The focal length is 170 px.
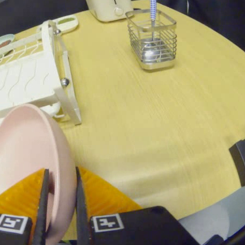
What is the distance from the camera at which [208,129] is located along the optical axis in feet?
0.802

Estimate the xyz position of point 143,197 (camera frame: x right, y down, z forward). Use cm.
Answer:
(3.3, 10.1, 18.8)

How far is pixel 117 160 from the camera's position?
223 mm

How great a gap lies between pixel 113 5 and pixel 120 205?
0.542 metres

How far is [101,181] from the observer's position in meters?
0.122

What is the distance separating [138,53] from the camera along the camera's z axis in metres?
0.331

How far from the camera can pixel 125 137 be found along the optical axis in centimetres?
24.5

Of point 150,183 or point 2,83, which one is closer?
point 150,183

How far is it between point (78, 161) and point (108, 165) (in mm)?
40

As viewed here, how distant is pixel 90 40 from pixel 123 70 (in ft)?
0.654

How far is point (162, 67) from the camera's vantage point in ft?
1.052

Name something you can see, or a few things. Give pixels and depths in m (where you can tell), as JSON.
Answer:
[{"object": "blue-and-white checked handle", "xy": [152, 6], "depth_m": 0.237}, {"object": "pale pink plate", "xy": [22, 157]}, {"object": "table", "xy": [159, 118], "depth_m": 0.263}, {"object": "wire basket", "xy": [152, 41]}]

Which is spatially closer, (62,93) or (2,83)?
(62,93)

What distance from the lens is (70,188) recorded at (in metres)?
0.103

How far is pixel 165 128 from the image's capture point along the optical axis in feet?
0.827

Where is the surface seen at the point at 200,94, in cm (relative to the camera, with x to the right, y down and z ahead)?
(14.5, -5.0, 28.6)

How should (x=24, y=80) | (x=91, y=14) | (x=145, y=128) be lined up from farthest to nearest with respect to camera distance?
(x=91, y=14)
(x=24, y=80)
(x=145, y=128)

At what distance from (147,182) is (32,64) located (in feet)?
1.304
